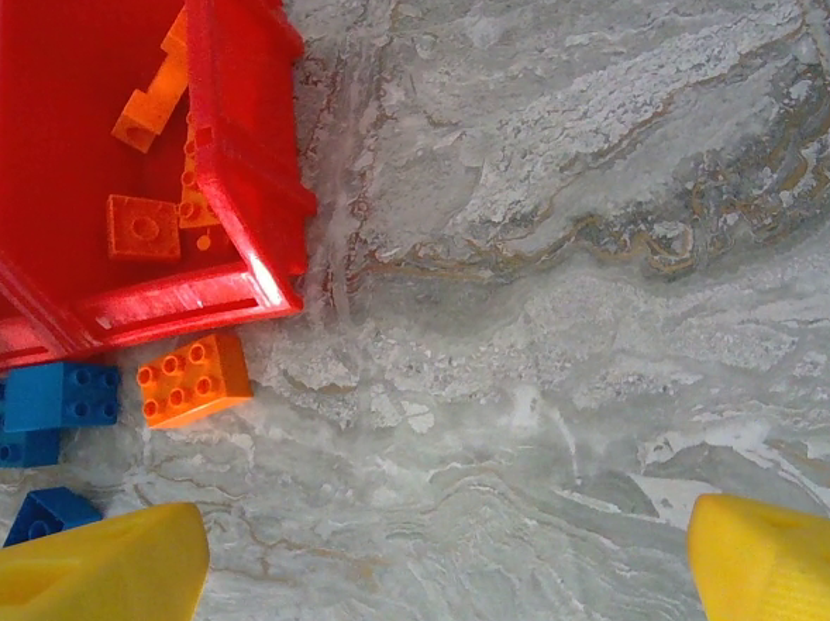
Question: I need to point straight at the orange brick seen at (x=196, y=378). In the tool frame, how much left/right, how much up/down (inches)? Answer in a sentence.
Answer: The alignment correction needed for the orange brick seen at (x=196, y=378) in the end effector's frame is 4.5 in left and 2.5 in down.

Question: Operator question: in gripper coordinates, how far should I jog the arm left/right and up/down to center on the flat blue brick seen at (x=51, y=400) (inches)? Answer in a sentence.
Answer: The in-plane displacement from the gripper axis to the flat blue brick seen at (x=51, y=400) amounts to 7.5 in left and 3.1 in down.

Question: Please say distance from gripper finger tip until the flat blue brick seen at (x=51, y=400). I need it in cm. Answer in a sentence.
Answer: The flat blue brick seen at (x=51, y=400) is located 25.8 cm from the end effector's fingertips.

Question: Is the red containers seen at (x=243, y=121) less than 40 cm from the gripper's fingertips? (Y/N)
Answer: Y.

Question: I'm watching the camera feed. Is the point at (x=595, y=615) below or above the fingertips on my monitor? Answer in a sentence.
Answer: The point at (x=595, y=615) appears below the fingertips in the photo.

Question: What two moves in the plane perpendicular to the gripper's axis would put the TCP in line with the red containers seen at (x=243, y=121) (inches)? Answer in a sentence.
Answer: The in-plane displacement from the gripper axis to the red containers seen at (x=243, y=121) amounts to 3.2 in left and 1.9 in up.

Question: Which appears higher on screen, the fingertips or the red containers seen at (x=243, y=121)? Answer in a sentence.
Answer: The red containers seen at (x=243, y=121) is higher in the picture.

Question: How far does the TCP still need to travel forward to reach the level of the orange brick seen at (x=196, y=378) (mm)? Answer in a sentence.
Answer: The remaining forward travel before the fingers are even with the orange brick seen at (x=196, y=378) is 151 mm.

